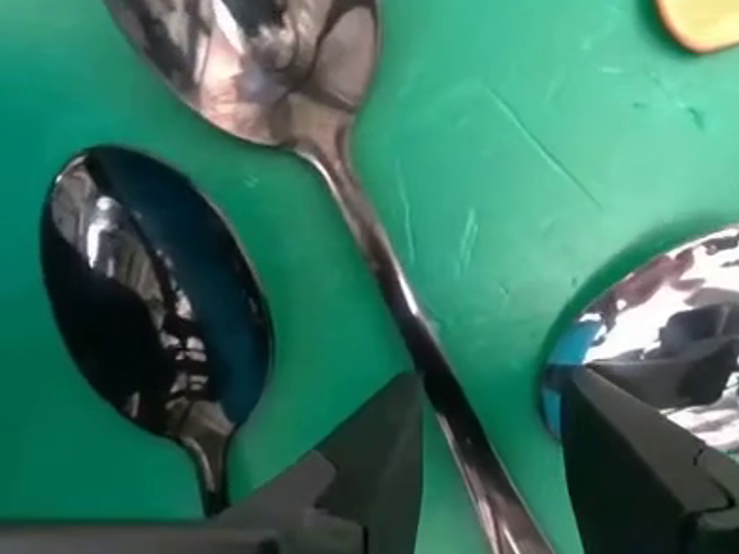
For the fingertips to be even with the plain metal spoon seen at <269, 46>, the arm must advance 1.3 centimeters.
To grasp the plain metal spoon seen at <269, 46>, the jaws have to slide left.
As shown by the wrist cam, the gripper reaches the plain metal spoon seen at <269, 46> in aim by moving up.
